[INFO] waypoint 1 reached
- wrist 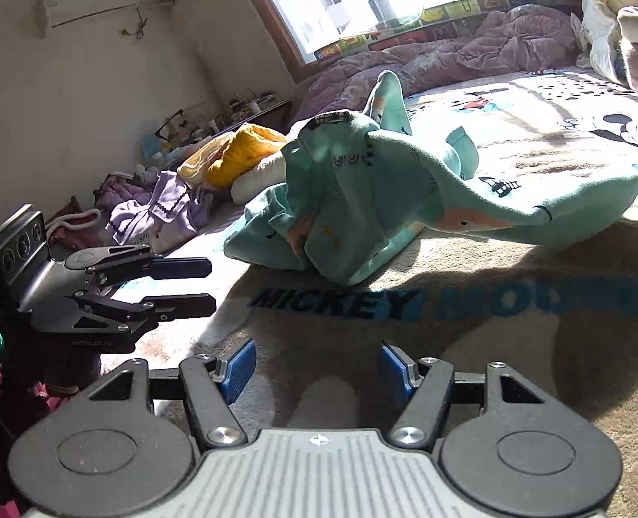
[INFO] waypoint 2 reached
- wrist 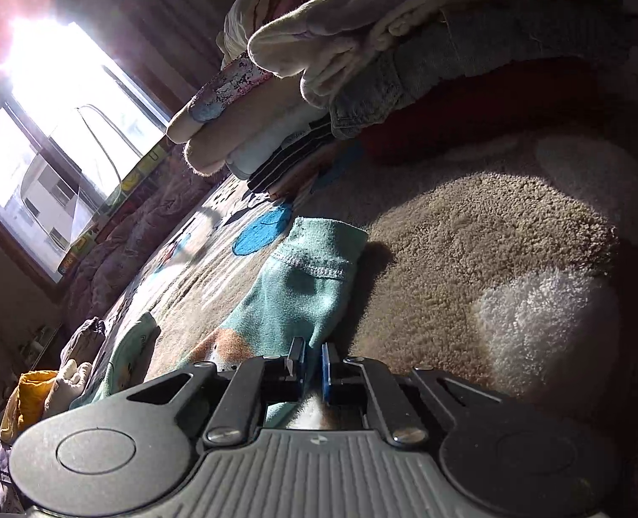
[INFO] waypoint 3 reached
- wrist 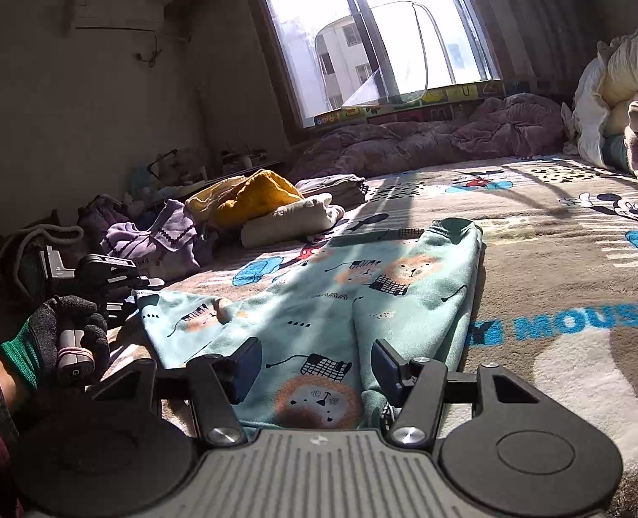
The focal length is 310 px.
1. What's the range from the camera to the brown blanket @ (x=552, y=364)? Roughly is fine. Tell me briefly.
Around 0.17 m.
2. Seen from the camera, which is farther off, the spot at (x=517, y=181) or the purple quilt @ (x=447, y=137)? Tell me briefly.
The purple quilt @ (x=447, y=137) is the more distant one.
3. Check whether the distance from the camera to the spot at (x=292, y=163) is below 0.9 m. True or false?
False.
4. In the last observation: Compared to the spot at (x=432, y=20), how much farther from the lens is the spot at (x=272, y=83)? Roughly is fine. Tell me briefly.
Around 0.58 m deeper.
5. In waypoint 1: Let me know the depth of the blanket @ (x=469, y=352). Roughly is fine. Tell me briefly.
Looks like 0.17 m.
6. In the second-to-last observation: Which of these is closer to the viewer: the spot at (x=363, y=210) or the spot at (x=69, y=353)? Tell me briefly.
Looks like the spot at (x=363, y=210).
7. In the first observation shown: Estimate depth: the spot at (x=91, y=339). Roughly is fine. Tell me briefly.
I'd say 0.14 m.
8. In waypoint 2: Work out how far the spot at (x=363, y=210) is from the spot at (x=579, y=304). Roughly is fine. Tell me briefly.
About 0.15 m apart.
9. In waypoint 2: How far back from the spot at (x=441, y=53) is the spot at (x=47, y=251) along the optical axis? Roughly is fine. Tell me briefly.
The gap is 1.35 m.
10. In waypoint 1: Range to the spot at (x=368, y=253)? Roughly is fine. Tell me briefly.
About 0.23 m.
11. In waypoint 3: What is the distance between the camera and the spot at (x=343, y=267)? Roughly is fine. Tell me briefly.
The spot at (x=343, y=267) sits about 0.42 m away.
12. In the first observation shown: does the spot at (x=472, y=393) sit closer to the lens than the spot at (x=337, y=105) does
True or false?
True.
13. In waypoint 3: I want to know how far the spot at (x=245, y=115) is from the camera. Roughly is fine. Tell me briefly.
2.16 m or so.
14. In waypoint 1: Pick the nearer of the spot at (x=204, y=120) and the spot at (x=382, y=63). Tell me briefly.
It looks like the spot at (x=382, y=63) is nearer.
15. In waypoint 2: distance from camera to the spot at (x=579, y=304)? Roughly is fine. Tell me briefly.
0.08 m from the camera.
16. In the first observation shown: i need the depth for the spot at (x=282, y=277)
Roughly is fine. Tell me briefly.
0.34 m, roughly.
